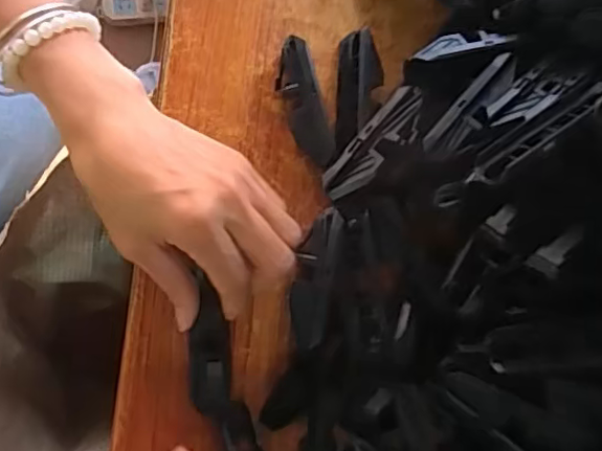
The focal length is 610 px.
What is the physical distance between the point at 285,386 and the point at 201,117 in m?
0.150

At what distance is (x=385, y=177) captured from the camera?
33.7cm

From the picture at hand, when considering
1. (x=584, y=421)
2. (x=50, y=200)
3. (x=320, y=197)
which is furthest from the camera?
(x=50, y=200)

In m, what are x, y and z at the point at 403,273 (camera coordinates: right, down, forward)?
(0.051, 0.024, 0.345)

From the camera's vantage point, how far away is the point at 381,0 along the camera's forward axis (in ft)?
1.220

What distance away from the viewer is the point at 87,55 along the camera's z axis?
11.31 inches

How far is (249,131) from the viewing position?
0.344 m

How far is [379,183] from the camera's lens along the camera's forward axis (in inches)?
13.27

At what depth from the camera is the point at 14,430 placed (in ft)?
1.383

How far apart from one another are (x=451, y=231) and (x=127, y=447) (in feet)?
0.659

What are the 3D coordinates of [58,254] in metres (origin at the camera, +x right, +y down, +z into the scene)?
(-0.188, 0.023, 0.453)

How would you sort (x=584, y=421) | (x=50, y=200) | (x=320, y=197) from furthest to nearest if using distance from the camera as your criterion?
(x=50, y=200) > (x=320, y=197) > (x=584, y=421)

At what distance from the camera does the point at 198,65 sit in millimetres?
339

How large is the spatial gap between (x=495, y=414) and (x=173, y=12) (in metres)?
0.266

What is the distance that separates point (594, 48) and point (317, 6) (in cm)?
14.1

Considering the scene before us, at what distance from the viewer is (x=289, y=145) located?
349 mm

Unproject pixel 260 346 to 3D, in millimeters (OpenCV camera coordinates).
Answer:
(-24, 63, 335)

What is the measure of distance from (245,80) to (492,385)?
0.199 metres

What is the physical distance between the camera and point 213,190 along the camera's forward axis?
0.270 m

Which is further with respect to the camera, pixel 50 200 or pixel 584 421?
pixel 50 200

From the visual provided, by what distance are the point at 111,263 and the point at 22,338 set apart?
9.1 centimetres
